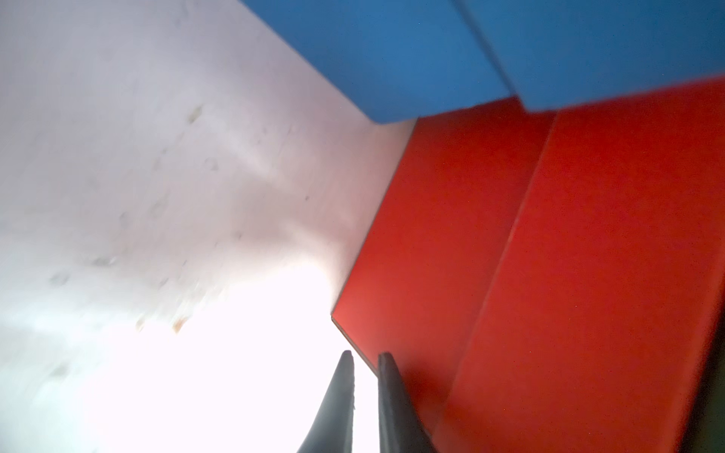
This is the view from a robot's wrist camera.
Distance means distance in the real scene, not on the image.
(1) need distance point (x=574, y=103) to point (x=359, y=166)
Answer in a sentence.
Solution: The real-world distance between point (x=574, y=103) and point (x=359, y=166) is approximately 9.1 cm.
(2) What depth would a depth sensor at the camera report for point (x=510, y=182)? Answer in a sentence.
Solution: In this image, the depth of point (x=510, y=182) is roughly 9.1 cm.
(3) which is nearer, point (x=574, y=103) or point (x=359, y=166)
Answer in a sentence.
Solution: Looking at point (x=574, y=103) and point (x=359, y=166), what sits nearer the lens is point (x=574, y=103).
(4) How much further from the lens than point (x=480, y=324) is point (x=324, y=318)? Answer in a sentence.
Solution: Along the viewing axis, point (x=324, y=318) lies beyond point (x=480, y=324) by 6.0 cm.
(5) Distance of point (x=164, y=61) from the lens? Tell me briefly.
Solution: The range from the camera to point (x=164, y=61) is 8.9 cm.
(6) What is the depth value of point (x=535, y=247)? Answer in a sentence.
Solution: From the look of it, point (x=535, y=247) is 7.7 cm from the camera.
